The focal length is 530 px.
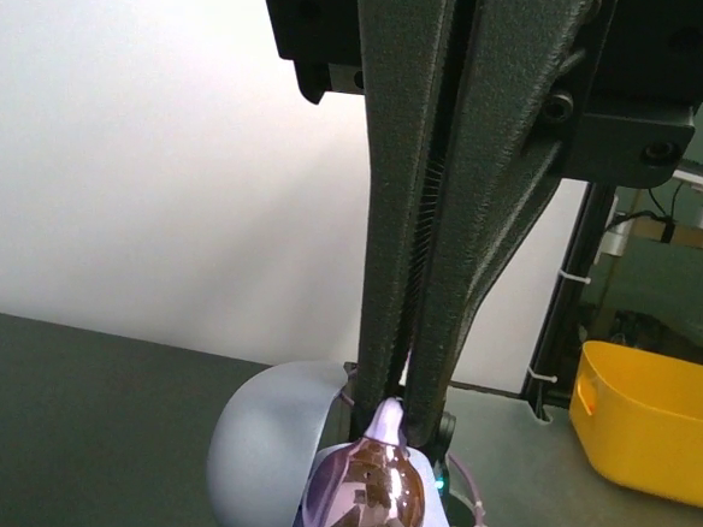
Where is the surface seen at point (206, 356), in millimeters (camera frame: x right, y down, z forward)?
(-206, 133, 751)

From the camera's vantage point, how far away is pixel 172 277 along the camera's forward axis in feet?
2.56

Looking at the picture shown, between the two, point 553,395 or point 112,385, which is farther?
point 553,395

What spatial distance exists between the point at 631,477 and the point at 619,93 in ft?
2.11

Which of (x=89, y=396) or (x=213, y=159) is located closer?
(x=89, y=396)

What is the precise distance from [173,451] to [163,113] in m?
0.45

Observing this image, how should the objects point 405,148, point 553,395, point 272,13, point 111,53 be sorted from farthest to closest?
point 553,395 → point 111,53 → point 272,13 → point 405,148

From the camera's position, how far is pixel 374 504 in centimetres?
7.5

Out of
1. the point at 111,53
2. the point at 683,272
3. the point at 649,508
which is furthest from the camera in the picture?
the point at 683,272

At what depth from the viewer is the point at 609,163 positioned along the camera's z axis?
0.392ft

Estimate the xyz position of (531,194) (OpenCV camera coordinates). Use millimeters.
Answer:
(37, -14, 107)

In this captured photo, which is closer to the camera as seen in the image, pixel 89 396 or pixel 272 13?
pixel 272 13

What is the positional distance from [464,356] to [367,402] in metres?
0.76

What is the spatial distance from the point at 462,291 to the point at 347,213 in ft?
2.20

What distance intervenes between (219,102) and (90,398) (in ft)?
1.34

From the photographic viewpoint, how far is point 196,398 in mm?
642

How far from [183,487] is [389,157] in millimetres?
495

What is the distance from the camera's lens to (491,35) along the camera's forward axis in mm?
76

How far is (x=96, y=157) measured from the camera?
2.431 ft

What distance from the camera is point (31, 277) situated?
0.79 m

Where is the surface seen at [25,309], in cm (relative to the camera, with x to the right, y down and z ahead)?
(-49.1, 7.0, 80.1)

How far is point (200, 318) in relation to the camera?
79.3 centimetres

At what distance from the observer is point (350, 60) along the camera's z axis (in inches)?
5.18
